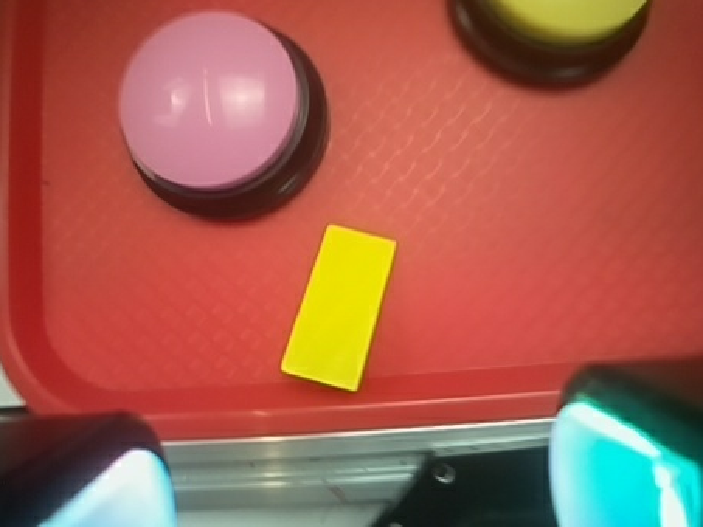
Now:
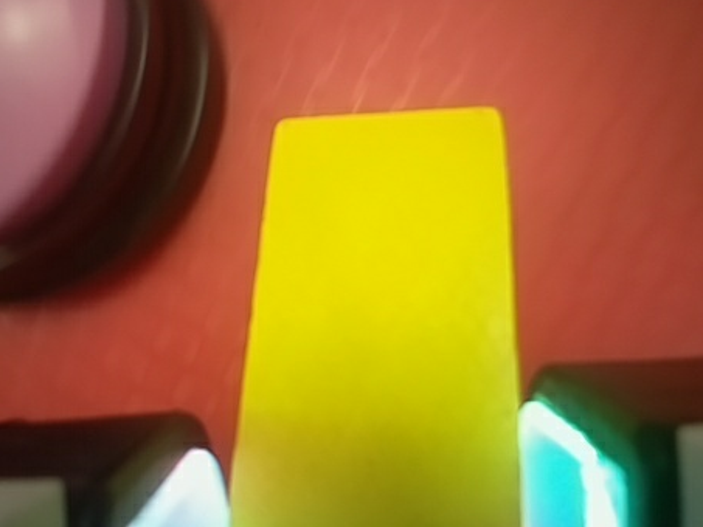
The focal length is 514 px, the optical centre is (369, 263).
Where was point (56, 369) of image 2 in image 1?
[207, 253]
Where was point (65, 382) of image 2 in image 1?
[210, 261]
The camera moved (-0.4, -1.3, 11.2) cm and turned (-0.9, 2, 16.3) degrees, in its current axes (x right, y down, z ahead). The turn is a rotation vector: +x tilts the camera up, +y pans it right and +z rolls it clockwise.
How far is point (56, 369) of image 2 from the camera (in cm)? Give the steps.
Match in image 1: (207, 253)
Lens distortion: too large to triangulate
Estimated depth ≈ 12.6 cm
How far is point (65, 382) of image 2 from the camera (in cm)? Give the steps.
Match in image 1: (210, 261)
Lens distortion: too large to triangulate
Estimated depth ≈ 12.6 cm
